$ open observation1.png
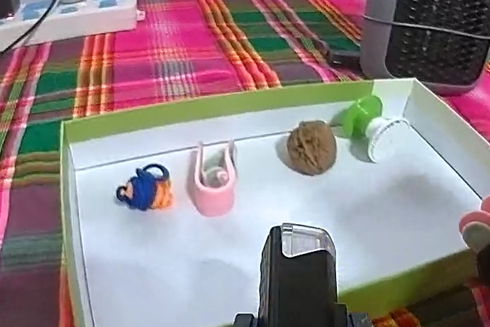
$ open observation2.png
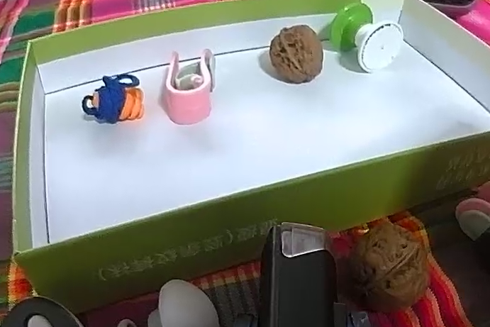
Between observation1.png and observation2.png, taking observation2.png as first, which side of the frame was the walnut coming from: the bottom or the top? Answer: the top
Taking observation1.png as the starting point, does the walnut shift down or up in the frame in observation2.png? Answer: up
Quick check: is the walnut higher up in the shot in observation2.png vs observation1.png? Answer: yes
